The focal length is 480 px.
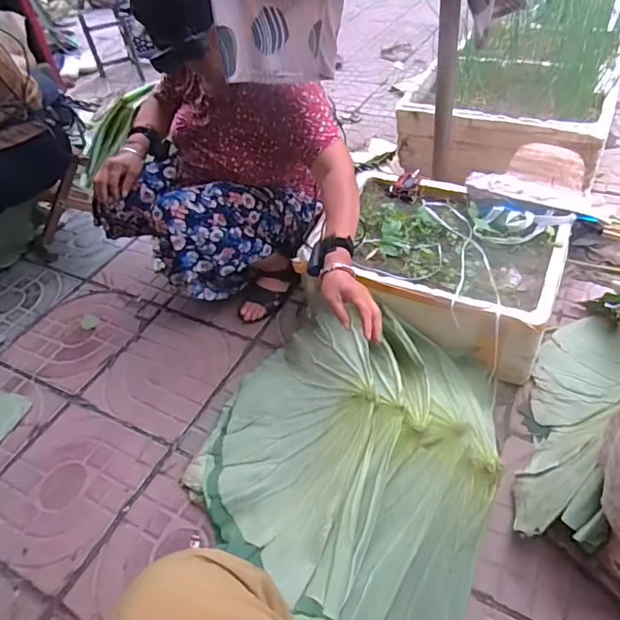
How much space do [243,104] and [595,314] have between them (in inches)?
38.99

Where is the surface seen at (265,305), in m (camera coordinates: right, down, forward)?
(-0.111, -0.015, 1.254)

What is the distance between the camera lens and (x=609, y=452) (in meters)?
0.68

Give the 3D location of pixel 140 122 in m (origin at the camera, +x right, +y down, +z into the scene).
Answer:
(-0.438, -0.491, 1.263)

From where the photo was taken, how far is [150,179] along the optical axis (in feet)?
4.03

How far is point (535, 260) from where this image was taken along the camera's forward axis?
3.391ft

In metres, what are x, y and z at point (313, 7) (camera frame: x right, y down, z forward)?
(0.005, -0.468, 0.715)

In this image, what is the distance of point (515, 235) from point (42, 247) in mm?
1492

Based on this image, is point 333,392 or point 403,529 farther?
point 333,392

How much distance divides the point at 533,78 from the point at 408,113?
15.48 inches

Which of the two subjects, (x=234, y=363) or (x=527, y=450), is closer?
(x=527, y=450)

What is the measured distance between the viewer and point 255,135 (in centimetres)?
106.2

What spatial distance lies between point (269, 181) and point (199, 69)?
0.29 metres

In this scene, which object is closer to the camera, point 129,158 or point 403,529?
point 403,529

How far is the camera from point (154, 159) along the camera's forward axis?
1.25 metres

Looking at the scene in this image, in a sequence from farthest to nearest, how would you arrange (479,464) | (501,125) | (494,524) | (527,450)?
(501,125) → (527,450) → (494,524) → (479,464)

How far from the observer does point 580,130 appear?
1.25 meters

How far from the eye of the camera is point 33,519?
3.391 ft

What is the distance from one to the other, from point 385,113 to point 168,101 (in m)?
1.18

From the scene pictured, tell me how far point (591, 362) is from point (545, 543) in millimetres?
411

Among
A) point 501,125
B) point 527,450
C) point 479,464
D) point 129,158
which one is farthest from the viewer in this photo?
point 501,125

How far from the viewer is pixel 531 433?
995 millimetres

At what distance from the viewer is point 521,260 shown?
1.06m
